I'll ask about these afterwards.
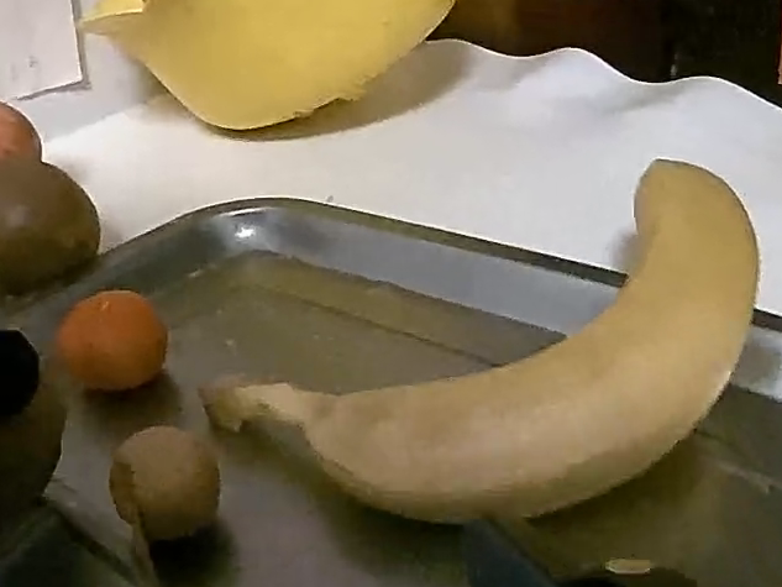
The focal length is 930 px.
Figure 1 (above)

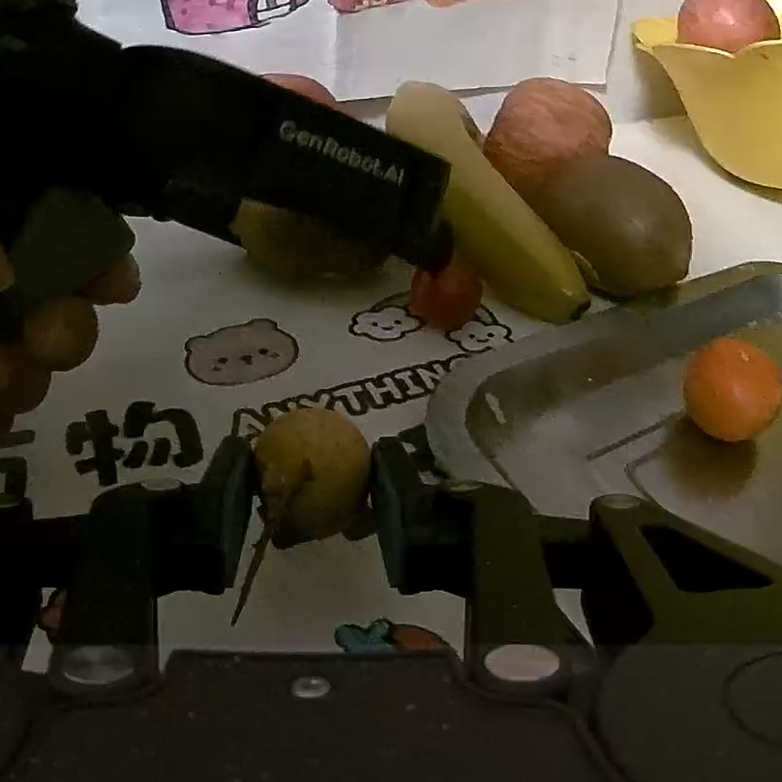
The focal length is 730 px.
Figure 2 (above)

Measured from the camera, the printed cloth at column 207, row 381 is 233 mm away.
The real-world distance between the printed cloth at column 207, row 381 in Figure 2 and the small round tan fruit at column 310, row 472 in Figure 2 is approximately 120 mm.
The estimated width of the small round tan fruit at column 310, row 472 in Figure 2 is 19 mm.
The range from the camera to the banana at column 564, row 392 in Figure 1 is 197 mm.
